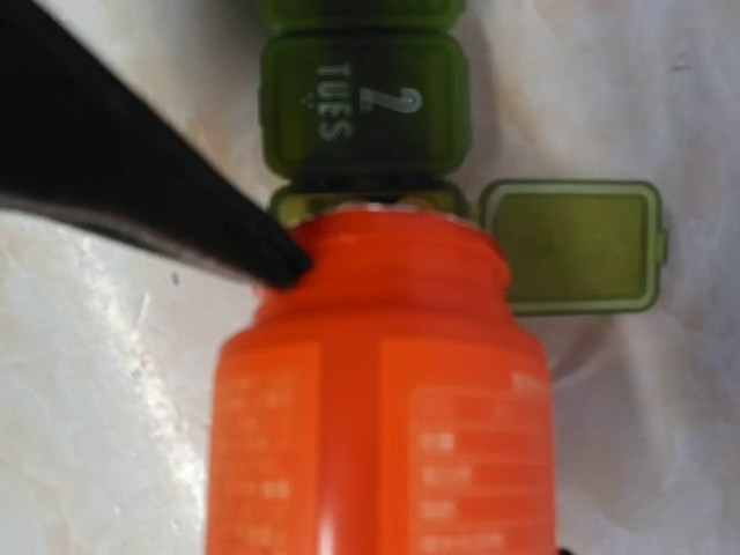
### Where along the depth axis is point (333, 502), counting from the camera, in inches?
~2.5 in

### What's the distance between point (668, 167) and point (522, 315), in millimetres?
~59 mm

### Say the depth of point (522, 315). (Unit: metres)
~0.126 m

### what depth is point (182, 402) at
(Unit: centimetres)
~14.3 cm

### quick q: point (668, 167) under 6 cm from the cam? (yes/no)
no

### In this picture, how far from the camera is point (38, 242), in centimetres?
~13.6 cm

